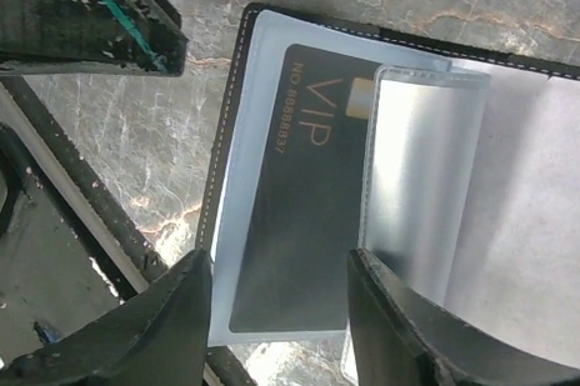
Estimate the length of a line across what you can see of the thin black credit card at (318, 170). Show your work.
Real size ≈ 9.1 cm
Opposite edges: (286, 330), (341, 56)
Size in the image = √((341 − 286)² + (330 − 56)²) = 279 px
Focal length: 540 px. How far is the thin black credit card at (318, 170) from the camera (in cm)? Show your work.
Distance = focal length × real size / size in the image = 540 × 9.1 / 279 = 17.6 cm
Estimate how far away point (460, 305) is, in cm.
16.3
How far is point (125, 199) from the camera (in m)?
0.260
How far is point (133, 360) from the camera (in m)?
0.075
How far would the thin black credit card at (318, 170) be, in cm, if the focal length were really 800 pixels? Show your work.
Distance = focal length × real size / size in the image = 800 × 9.1 / 279 = 26.1 cm
